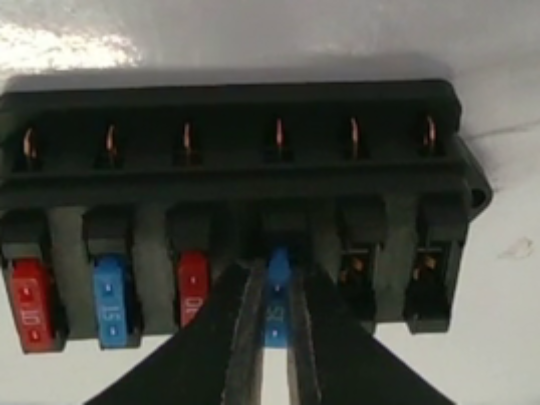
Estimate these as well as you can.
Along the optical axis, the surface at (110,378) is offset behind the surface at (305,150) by 59 millimetres.
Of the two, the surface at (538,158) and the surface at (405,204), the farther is the surface at (538,158).
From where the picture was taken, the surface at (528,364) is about 223 millimetres away.
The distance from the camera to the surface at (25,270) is 149 millimetres.
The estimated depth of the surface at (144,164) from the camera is 151 millimetres.
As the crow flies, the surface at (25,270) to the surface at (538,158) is 114 millimetres.
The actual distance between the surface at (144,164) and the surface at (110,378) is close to 85 millimetres.
